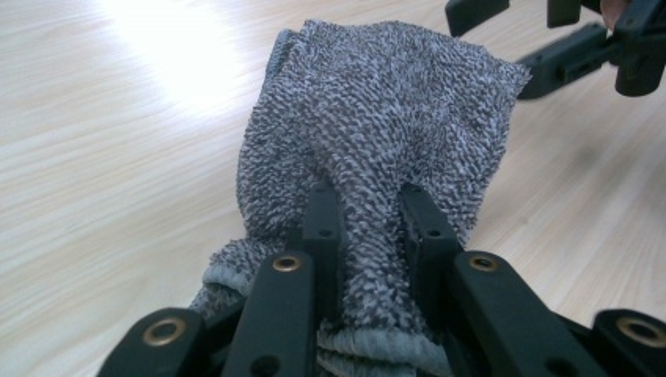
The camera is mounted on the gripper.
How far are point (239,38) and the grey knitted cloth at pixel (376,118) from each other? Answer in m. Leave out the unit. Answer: 0.248
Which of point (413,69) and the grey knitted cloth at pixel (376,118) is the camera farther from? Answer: point (413,69)
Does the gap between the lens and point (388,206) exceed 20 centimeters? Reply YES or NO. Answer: NO
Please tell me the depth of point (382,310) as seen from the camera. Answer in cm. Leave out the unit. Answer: 7.6
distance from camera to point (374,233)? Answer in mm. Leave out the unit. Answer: 87
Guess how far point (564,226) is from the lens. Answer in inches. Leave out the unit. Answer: 8.8
